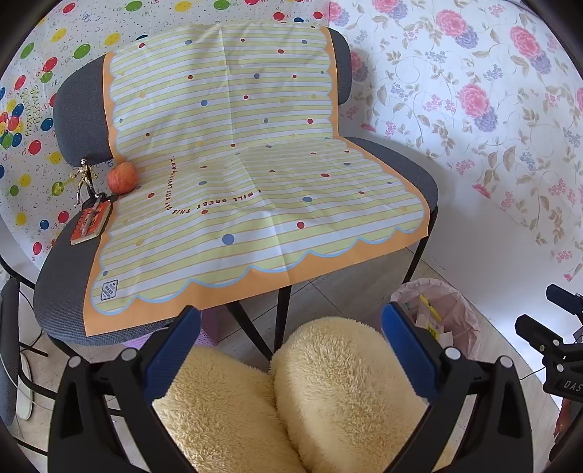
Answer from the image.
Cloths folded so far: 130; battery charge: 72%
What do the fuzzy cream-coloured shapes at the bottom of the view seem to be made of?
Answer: They seem to be made of a soft, fluffy fabric like fleece or plush.
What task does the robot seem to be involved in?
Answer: It seems to be spreading or straightening a striped cloth over a dark surface with legs.
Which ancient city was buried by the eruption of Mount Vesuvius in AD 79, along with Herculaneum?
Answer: Pompeii was buried by that eruption along with Herculaneum.
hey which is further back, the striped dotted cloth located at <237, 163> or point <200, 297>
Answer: striped dotted cloth located at <237, 163>
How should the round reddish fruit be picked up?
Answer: Grip it gently around its sides so that it doesn't get bruised or roll away.
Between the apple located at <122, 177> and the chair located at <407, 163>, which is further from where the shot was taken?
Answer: chair
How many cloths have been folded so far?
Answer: 130 cloths
